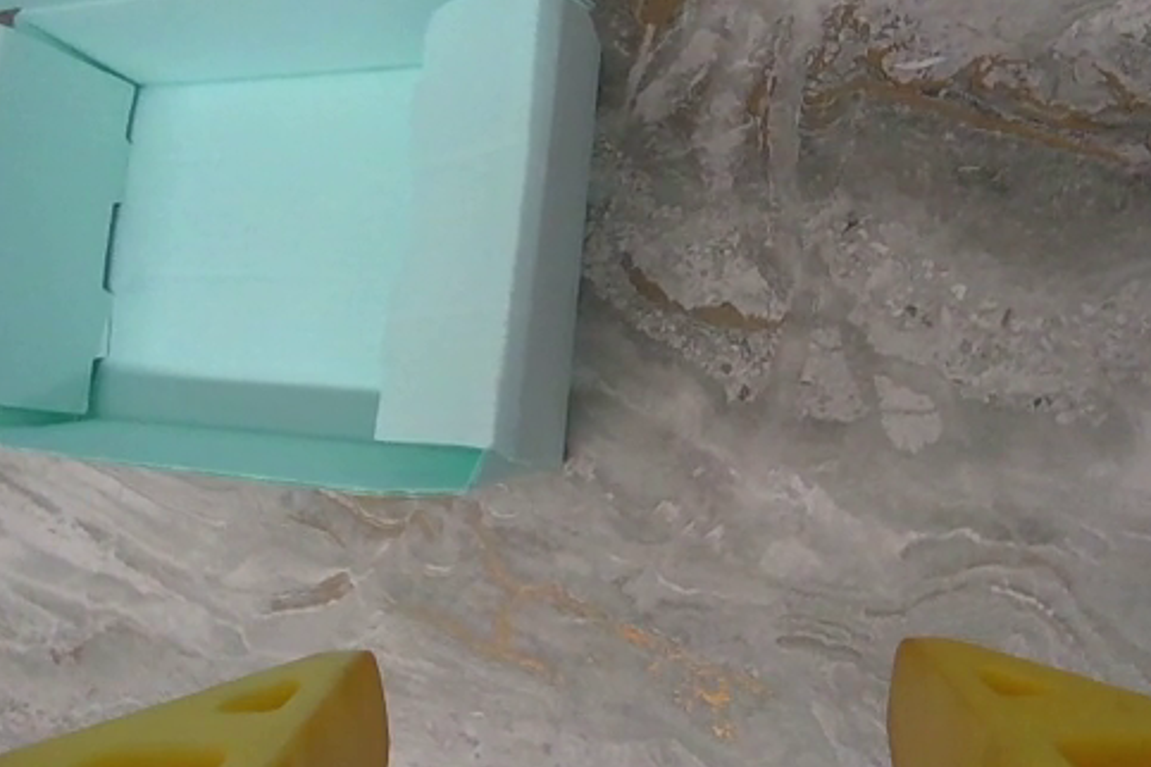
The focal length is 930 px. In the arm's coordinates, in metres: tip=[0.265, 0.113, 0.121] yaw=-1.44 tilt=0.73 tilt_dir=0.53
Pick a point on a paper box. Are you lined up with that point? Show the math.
Paper box: pixel (268, 229)
Going straight down, the gripper lands at: (808, 612)
Gap right in the image ≈ -0.137 m
Gap up in the image ≈ 0.100 m
Image right, in the arm's axes = (cos(yaw), sin(yaw)) = (cos(-1.44), sin(-1.44)) = (0.130, -0.991)
Image up, in the arm's axes = (-sin(yaw), cos(yaw)) = (0.991, 0.130)
Move = gap right * image right + gap up * image up = -0.137 * (0.130, -0.991) + 0.100 * (0.991, 0.130) = (0.081, 0.149) m
Target = tip + move = (0.265, 0.113) + (0.081, 0.149) = (0.346, 0.262) m
Distance to move = sqrt(0.081^2 + 0.149^2) = 0.170 m
Lined up (within 0.02 m)? 0.170 >= 0.02, so no
